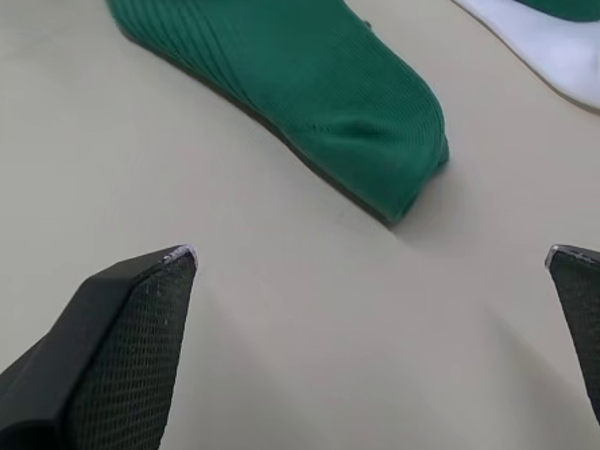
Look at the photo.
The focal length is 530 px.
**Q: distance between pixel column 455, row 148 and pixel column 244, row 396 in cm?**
10.2 centimetres

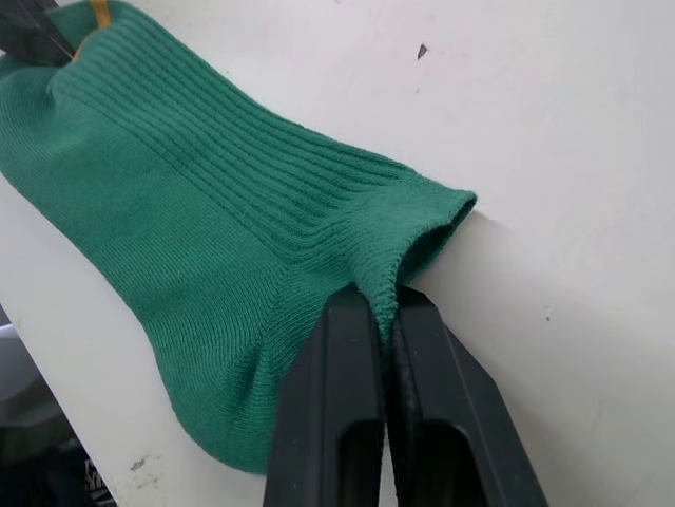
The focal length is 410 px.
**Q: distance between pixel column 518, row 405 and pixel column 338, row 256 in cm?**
5.3 centimetres

